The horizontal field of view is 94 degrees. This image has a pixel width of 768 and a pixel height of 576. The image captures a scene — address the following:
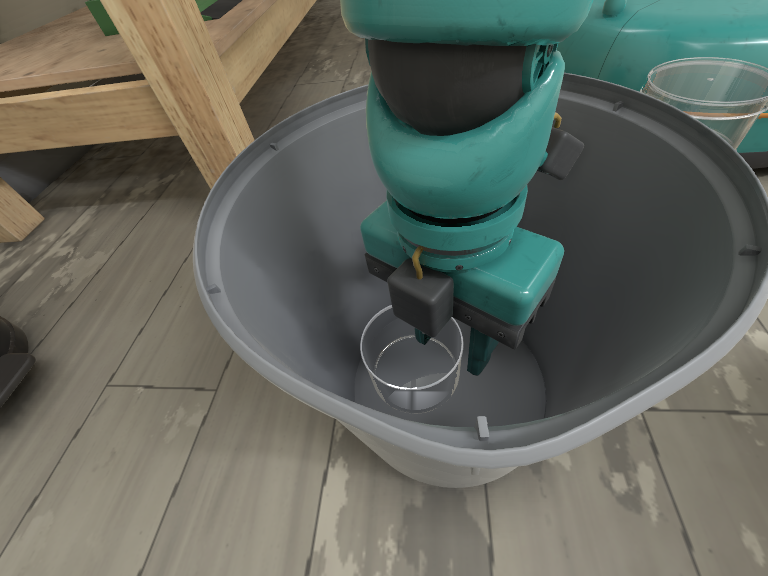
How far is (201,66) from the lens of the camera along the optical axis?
0.44 metres

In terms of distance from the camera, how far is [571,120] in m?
0.26

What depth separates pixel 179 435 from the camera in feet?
1.30

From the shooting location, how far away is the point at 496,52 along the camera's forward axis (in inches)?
4.28

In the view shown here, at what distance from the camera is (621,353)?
0.740ft

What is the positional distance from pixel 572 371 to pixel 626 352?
0.10 m

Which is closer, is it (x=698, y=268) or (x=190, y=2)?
(x=698, y=268)

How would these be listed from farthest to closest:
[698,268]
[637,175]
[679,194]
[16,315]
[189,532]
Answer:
[16,315]
[189,532]
[637,175]
[679,194]
[698,268]

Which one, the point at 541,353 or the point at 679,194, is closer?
the point at 679,194

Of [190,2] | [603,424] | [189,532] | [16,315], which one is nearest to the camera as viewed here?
[603,424]

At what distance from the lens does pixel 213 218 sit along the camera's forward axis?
0.21 metres

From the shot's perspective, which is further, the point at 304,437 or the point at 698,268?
the point at 304,437

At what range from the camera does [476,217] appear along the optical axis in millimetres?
163

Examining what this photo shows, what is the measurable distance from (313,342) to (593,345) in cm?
22.6

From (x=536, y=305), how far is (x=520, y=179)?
75 millimetres

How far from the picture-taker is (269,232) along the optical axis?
26.0 centimetres

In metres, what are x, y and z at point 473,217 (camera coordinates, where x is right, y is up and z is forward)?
(0.041, 0.032, 0.162)

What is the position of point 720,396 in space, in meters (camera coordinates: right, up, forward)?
(0.327, -0.105, 0.349)

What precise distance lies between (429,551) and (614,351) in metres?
0.22

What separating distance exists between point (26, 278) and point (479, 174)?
0.81 metres

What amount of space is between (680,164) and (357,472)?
34.6 cm

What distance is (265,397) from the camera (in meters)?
0.41

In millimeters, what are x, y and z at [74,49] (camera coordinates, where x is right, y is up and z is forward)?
(-510, 393, 591)
